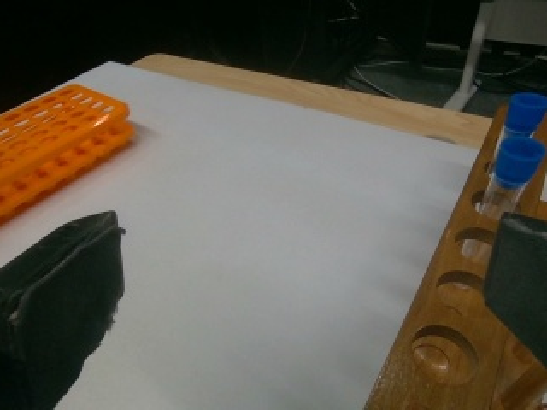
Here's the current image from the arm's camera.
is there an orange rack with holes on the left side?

yes, there's an orange rack with holes on the left.

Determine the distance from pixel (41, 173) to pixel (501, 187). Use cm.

~38.6cm

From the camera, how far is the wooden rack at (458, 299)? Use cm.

~15.5cm

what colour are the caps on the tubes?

bright blue

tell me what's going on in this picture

a table covered with a big white sheet has an orange rack on the left and a wooden rack on the right holding a couple of clear tubes with blue caps. two dark gripper fingers poke in from the sides, with open space between them. the background is dark, with some cables on the floor.

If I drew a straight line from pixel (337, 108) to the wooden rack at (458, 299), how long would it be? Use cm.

~36.4cm

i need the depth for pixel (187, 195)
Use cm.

~35.1cm

